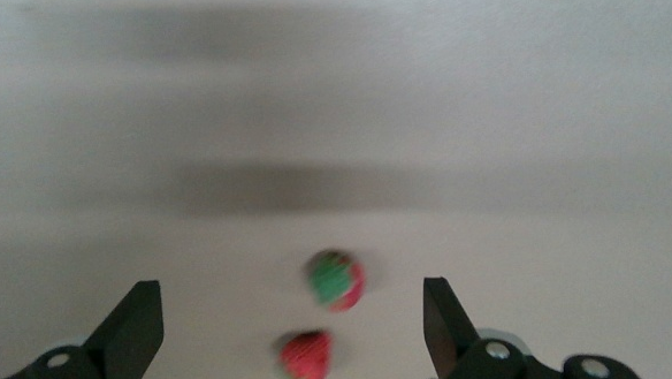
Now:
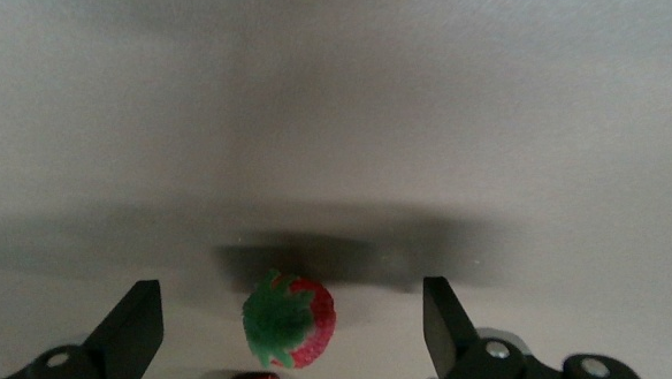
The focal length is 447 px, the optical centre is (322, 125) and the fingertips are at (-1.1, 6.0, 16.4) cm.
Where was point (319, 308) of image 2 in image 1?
[350, 274]
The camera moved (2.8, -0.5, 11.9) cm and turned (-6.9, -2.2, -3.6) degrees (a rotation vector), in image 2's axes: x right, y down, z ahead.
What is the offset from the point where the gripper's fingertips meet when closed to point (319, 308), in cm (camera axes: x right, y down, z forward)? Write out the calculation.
In image 1: (350, 274)
Lens distortion: small
Without the rotation = (350, 274) rotated by (6.9, 2.2, 3.6) degrees = (359, 219)
Parallax in y = 219 − 308 = -89 px
Pixels from centre = 219 − 125 = 94 px
Depth = (focal length × move down − pixels from centre × move ahead) / parallax = (447 × (-0.5) − 94 × 11.9) / (-89) = (-223.5 − 1118.6) / (-89) = -1342.1 / (-89) = 15.1 cm
Right of the camera = (x − centre x) × depth / focal length = (319 − 322) × 15.1 / 447 = -0.1 cm
Down from the camera = (y − centre y) × depth / focal length = (308 − 125) × 15.1 / 447 = 6.2 cm
Offset = (right, down, depth) − fingertips = (-0.1, 6.2, 15.1) − (-1.1, 6.0, 16.4) = (1.0, 0.2, -1.3) cm
Between the fingers? yes
